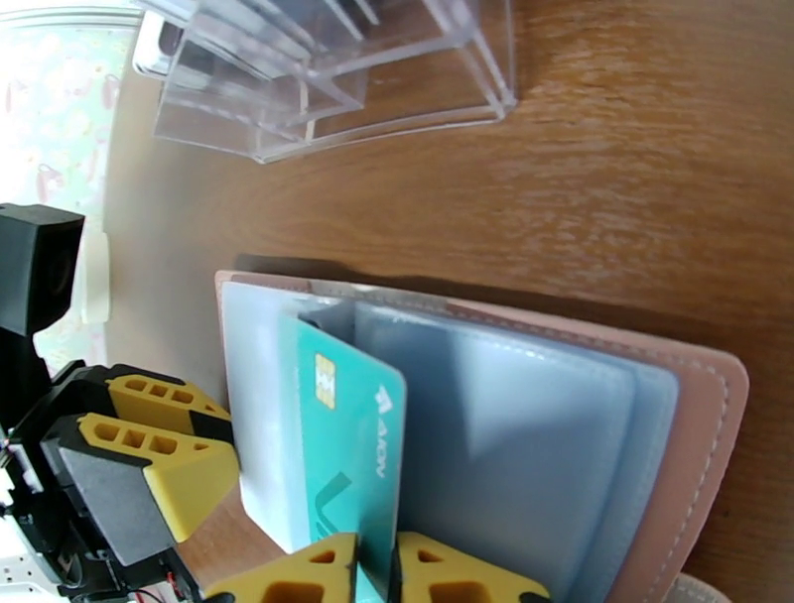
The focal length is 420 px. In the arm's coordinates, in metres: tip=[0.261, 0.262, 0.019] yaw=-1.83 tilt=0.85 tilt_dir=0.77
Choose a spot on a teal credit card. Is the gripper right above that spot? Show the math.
Teal credit card: at (347, 436)
Spot straight below the gripper: (399, 536)
Gap right in the picture ≈ -0.006 m
Gap up in the picture ≈ 0.026 m
Picture right, in the arm's axes = (cos(yaw), sin(yaw)) = (cos(-1.83), sin(-1.83)) = (-0.256, -0.967)
Picture up, in the arm's axes = (-sin(yaw), cos(yaw)) = (0.967, -0.256)
Move = gap right × picture right + gap up × picture up = -0.006 × (-0.256, -0.967) + 0.026 × (0.967, -0.256) = (0.027, -0.001) m
Target = tip + move = (0.261, 0.262) + (0.027, -0.001) = (0.288, 0.261) m
Distance to move = √(0.027² + (-0.001)²) = 0.027 m
Lined up (within 0.02 m)? 0.027 ≥ 0.02, so no
